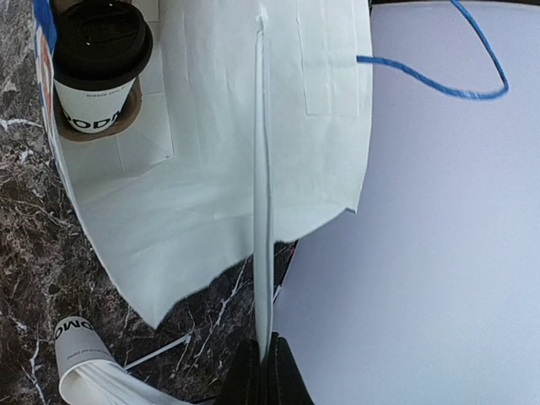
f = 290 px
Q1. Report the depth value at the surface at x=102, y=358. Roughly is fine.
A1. About 26 centimeters.

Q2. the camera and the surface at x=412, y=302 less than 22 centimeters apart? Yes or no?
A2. No.

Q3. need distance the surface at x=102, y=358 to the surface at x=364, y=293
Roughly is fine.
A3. About 47 centimeters.

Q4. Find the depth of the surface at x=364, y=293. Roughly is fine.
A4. About 54 centimeters.

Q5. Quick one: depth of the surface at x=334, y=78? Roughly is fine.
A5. About 18 centimeters.

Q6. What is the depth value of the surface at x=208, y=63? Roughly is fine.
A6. About 25 centimeters.

